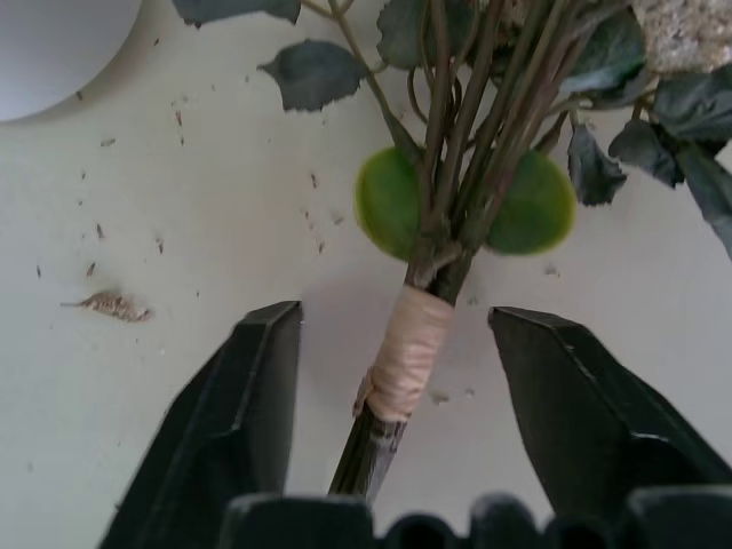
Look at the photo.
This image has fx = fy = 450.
Operator: Please tell me the depth of point column 666, row 177 as seen from the camera.
Options: 48.5 cm | 11.0 cm | 23.1 cm
Robot: 11.0 cm
Operator: Taking 6 cm as the threshold, is point column 454, row 102 beyond it from the camera?
Options: No | Yes
Robot: Yes
Operator: For this image, is the camera closer to point column 63, row 191 or not, when compared with point column 527, row 117?
Options: No | Yes
Robot: No
Operator: How far away does point column 48, row 286 sit from the point where this was shot?
Options: 17.6 cm | 26.8 cm | 7.6 cm | 11.5 cm
Robot: 11.5 cm
Operator: Tell me how far into the scene point column 636, row 130 sits, measured from the camera.
Options: 22.1 cm | 10.7 cm
Robot: 10.7 cm
Operator: what is distance of point column 30, row 308 to the camera
Options: 16.7 cm | 11.5 cm | 24.5 cm
Robot: 11.5 cm
